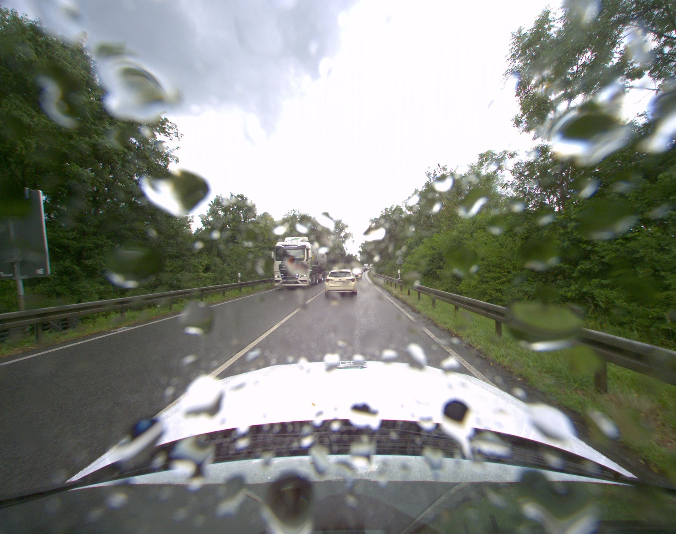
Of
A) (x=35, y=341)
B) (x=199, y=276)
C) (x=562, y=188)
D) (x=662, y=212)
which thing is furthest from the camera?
(x=199, y=276)

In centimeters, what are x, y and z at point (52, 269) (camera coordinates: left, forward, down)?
(688, 599, 10)

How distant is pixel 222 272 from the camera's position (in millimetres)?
17526

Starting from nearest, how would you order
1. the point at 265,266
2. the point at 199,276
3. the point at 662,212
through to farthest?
1. the point at 662,212
2. the point at 199,276
3. the point at 265,266

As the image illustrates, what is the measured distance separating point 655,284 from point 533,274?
12.5ft

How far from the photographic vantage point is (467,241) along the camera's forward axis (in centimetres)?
1287

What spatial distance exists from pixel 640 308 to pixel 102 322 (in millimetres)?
13693

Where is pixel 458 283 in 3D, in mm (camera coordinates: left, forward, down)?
(-6033, 13226, 923)

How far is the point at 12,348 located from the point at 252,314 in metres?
5.02

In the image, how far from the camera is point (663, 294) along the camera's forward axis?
4.43 meters

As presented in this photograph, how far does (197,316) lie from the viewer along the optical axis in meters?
8.23

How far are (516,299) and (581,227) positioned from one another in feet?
11.8

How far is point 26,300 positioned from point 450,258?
654 inches

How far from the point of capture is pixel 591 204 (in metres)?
7.22

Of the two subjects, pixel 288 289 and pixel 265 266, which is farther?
pixel 265 266

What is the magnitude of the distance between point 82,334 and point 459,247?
15.7 m

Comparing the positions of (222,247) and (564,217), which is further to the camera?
(222,247)

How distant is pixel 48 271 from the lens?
5.98 metres

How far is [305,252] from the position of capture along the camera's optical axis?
65.6 feet

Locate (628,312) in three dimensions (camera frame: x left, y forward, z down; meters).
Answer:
(-6.06, 5.36, 0.99)

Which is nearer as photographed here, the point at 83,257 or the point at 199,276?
the point at 83,257

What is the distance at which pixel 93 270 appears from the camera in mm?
10955

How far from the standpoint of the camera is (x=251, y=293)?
15.9 meters
